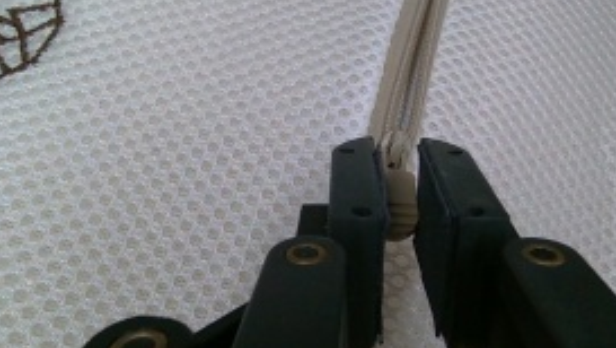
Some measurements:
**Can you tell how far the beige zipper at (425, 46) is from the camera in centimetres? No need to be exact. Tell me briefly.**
Close to 15 cm.

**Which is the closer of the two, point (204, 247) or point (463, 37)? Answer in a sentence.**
It's point (204, 247).

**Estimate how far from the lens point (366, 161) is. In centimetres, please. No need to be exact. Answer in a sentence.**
It's 10 cm away.

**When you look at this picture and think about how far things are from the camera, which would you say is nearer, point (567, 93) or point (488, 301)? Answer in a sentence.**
That's point (488, 301).

